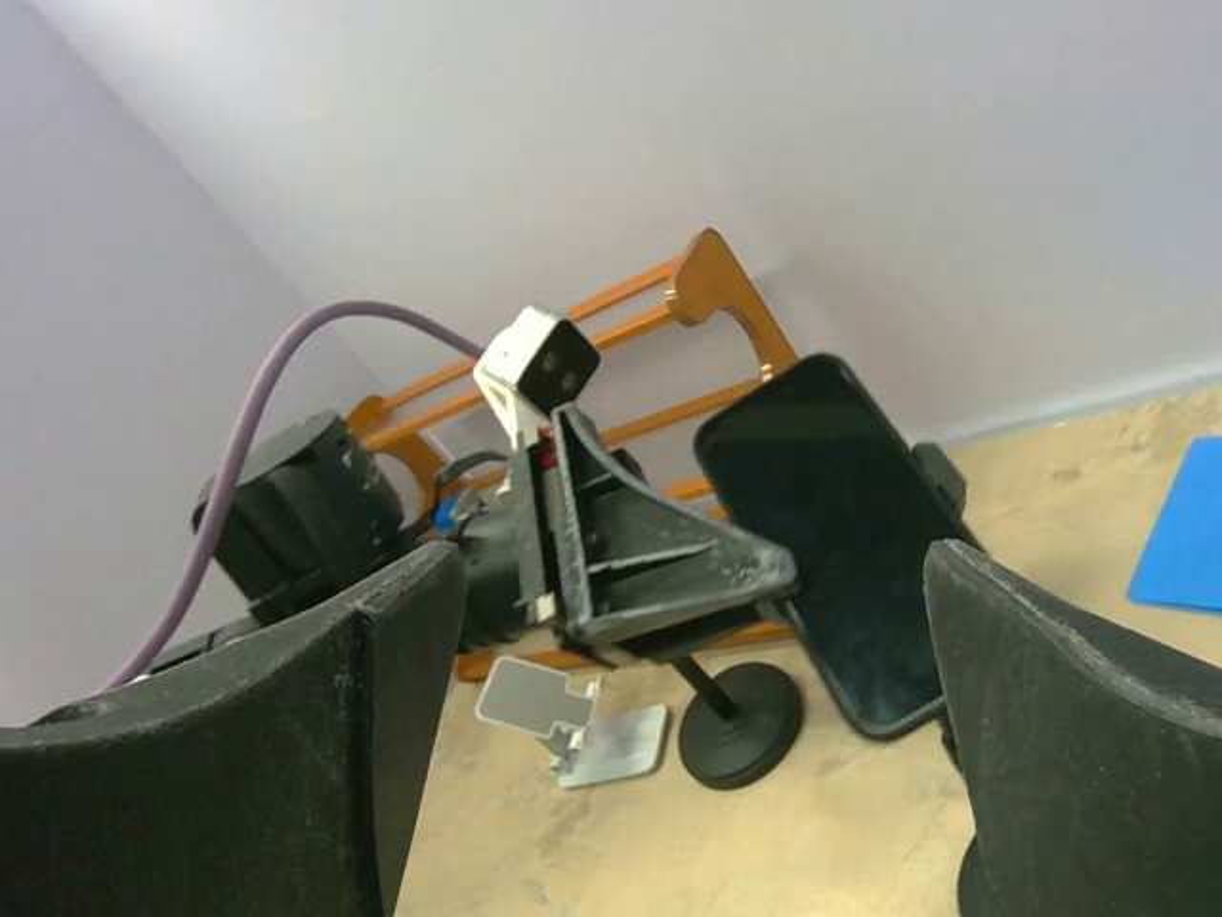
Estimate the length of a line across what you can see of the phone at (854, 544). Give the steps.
Real span ≈ 6.1 cm
Endpoints: (801, 576), (941, 495)
Span in the image = √((941 − 801)² + (576 − 495)²) = 162 px
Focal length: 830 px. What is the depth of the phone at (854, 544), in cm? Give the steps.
Distance from the camera = focal length × real span ÷ span in the image = 830 × 6.1 ÷ 162 = 31.3 cm
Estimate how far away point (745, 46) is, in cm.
61.3
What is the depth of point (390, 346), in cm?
93.3
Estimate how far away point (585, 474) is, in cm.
34.1
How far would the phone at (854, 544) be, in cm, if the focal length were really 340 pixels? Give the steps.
Distance from the camera = focal length × real span ÷ span in the image = 340 × 6.1 ÷ 162 = 12.8 cm
